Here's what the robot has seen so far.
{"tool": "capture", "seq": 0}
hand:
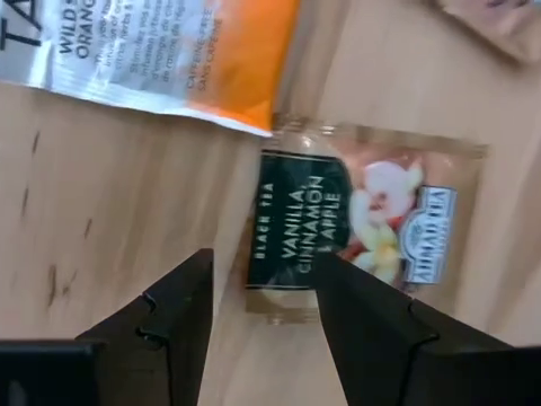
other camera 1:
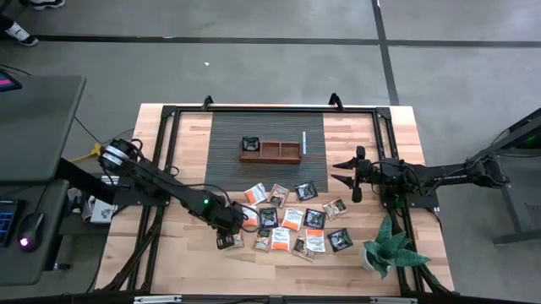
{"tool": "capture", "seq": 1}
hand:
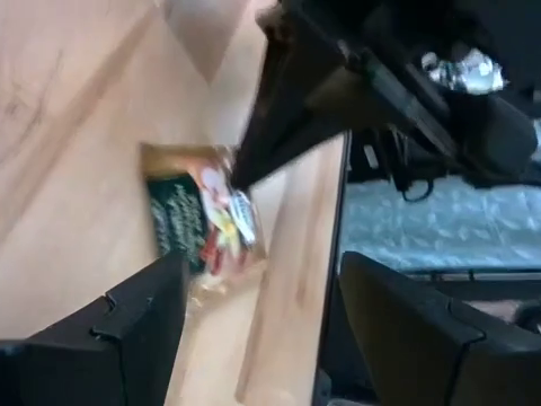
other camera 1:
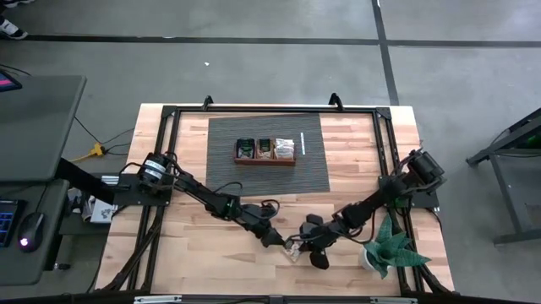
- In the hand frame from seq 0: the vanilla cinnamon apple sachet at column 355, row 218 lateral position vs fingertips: right by 2.7 cm
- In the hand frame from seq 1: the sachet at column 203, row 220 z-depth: 15.2 cm
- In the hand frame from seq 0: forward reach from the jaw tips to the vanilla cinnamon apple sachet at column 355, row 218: 1.2 cm
